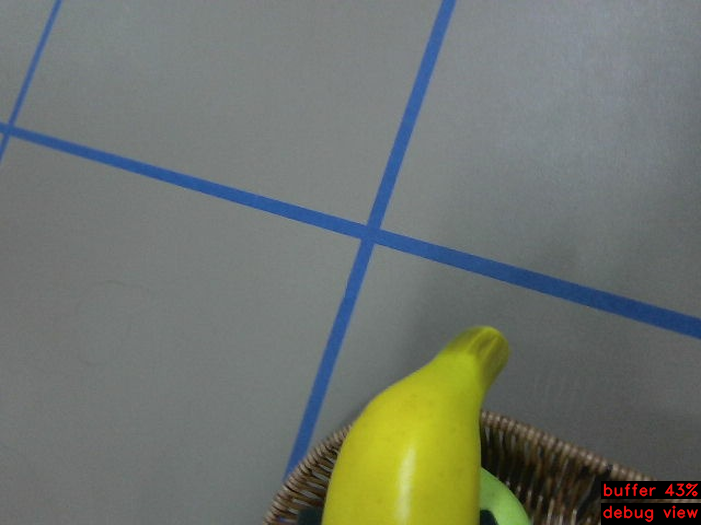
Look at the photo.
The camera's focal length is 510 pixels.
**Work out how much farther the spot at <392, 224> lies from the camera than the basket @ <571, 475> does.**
87 mm

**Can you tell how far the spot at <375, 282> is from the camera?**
327 mm

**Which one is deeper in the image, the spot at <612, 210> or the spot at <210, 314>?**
the spot at <210, 314>

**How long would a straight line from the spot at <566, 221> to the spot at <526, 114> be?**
72 mm

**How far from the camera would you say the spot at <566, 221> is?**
290 mm

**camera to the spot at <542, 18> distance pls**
315 mm

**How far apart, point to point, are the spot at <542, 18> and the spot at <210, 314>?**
298 mm

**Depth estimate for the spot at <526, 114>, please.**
309 mm

